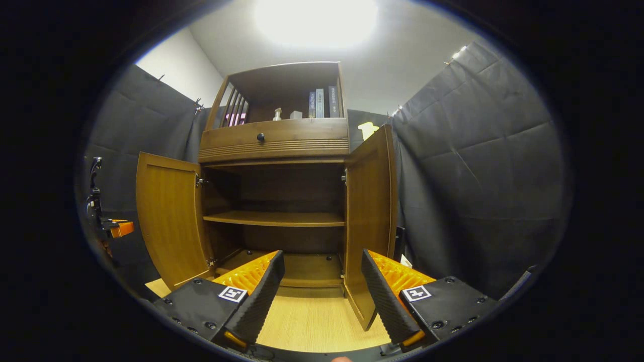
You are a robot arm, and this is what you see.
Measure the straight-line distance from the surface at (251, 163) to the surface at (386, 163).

~41.7 centimetres

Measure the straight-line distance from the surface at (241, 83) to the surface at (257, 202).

~75.7 centimetres

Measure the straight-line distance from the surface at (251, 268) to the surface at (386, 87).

~178.0 centimetres

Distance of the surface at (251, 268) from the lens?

~10.0 centimetres

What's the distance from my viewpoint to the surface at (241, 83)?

~62.8 centimetres

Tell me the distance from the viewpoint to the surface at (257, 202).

~78.8 centimetres

